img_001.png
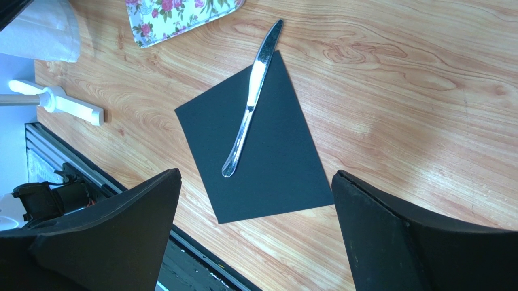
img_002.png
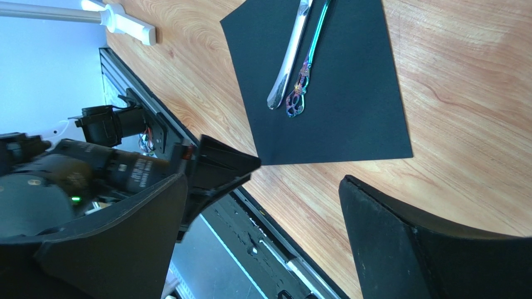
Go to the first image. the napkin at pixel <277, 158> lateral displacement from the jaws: 0.029 m to the right
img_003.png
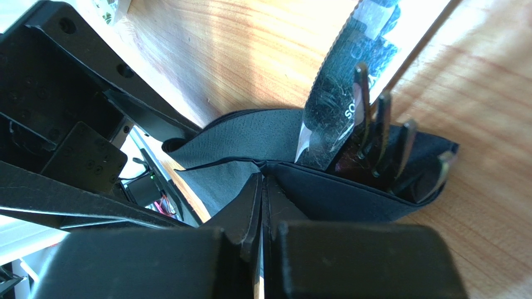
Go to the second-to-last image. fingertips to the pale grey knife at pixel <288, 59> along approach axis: 0.172 m
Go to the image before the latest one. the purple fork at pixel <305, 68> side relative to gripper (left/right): right
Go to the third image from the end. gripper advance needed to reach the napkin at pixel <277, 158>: 0.125 m
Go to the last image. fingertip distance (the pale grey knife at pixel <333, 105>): 0.074 m
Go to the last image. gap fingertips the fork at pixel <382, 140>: 0.083 m
